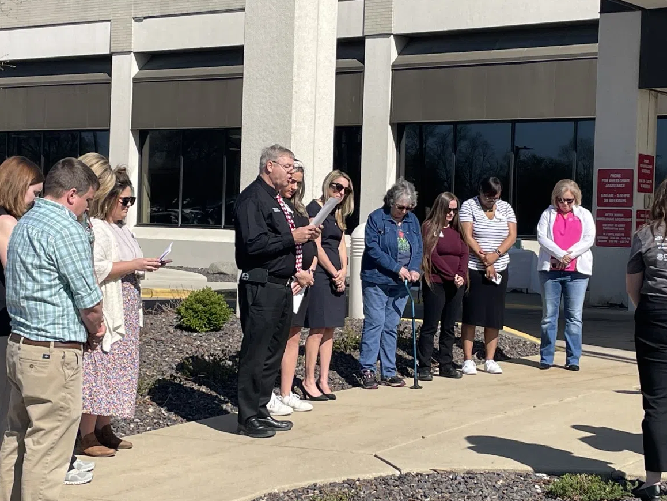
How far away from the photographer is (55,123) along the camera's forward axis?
29313mm

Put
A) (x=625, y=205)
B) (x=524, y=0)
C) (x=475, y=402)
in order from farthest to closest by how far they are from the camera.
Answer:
(x=524, y=0) → (x=625, y=205) → (x=475, y=402)

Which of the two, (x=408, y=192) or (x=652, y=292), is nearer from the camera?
(x=652, y=292)

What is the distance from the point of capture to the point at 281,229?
24.1ft

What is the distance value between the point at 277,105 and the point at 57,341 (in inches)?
308

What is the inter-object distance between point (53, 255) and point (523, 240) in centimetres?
1810

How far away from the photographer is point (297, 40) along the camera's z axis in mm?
12341

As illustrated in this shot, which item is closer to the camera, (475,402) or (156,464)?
(156,464)

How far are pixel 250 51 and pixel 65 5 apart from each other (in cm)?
1838

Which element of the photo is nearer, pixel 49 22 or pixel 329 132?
pixel 329 132

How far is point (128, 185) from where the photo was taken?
6931 millimetres

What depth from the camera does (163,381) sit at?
900 cm

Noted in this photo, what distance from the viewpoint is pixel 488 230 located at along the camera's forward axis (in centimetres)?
1051

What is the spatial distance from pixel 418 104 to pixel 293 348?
618 inches

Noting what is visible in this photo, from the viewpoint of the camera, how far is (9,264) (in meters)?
4.94

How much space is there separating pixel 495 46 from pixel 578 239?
12.5 m

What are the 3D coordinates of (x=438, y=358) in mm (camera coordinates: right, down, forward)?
(1133, 1161, 10947)

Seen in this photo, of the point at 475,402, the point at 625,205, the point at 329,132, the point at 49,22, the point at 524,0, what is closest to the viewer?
the point at 475,402

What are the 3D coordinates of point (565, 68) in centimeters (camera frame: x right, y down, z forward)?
(486, -380, 2127)

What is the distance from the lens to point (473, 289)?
10527 millimetres

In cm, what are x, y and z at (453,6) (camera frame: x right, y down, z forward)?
(270, -551, 2291)

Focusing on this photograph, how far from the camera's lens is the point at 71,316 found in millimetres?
4927

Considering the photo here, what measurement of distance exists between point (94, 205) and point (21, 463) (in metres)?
2.23
